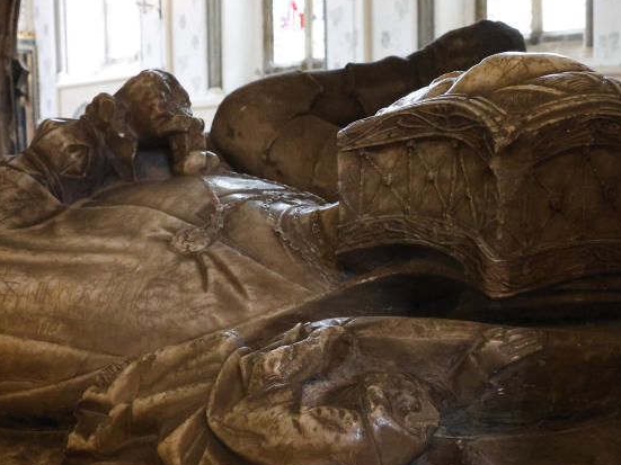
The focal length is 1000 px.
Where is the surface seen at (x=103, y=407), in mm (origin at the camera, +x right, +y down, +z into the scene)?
(-374, 316, 1806)

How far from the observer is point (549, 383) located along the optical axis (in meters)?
1.66

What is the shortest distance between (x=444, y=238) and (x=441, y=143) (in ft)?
0.56

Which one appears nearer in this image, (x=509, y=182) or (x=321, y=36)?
(x=509, y=182)

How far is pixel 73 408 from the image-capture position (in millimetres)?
2040

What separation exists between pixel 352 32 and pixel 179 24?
322cm

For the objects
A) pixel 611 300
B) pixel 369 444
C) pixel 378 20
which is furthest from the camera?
pixel 378 20

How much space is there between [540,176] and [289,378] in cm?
55

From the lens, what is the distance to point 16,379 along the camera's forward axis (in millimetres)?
2107

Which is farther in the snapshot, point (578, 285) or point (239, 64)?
point (239, 64)

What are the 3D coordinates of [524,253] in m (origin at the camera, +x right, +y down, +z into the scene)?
(0.36, 0.04, 1.68)

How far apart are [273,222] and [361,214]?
0.28 m

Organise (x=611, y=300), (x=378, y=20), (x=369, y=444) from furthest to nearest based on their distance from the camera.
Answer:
1. (x=378, y=20)
2. (x=611, y=300)
3. (x=369, y=444)

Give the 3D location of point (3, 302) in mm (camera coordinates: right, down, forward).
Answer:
(-640, 147, 2109)

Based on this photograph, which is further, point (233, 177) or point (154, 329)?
point (233, 177)

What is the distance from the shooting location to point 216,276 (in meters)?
2.04

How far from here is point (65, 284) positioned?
82.1 inches

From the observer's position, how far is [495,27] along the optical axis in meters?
3.03

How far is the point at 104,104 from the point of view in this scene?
94.2 inches

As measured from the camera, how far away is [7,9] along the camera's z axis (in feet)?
17.2

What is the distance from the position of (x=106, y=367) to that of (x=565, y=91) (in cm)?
103

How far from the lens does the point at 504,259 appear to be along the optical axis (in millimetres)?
1679

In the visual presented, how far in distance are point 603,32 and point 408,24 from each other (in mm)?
2382
